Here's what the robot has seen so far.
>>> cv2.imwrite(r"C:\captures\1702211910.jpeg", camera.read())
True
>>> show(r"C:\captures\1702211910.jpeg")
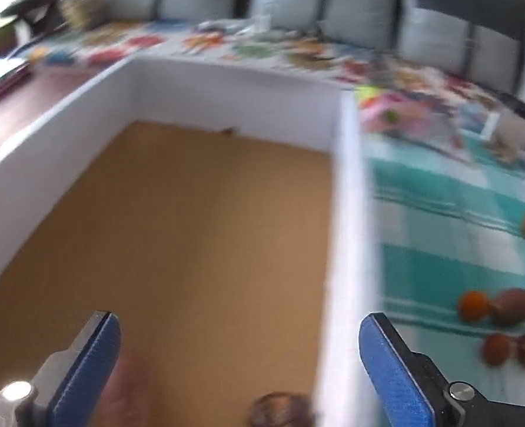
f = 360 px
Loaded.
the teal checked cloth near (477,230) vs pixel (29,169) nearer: Pixel (29,169)
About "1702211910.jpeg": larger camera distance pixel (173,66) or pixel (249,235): Pixel (173,66)
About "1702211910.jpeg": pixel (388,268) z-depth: 13.7 in
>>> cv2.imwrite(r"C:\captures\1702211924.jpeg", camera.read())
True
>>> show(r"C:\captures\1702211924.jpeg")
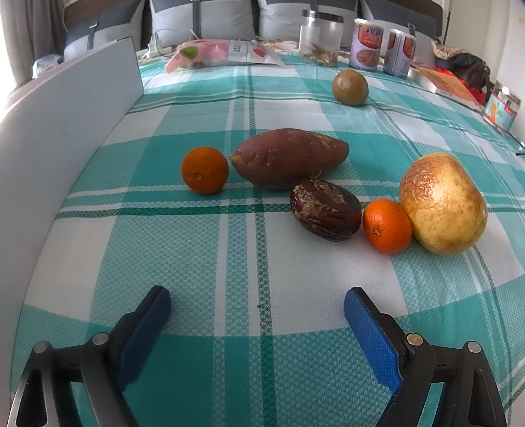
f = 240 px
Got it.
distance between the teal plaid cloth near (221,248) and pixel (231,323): 1.7 in
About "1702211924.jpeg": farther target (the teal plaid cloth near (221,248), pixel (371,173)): Pixel (371,173)
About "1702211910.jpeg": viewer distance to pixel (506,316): 11.3 in
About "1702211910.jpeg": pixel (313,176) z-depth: 17.2 in
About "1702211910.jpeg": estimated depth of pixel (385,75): 40.5 in
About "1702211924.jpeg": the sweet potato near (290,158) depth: 5.6 in
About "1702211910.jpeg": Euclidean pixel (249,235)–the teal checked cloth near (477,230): 11.8 in
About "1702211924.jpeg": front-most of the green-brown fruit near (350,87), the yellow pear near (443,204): The yellow pear
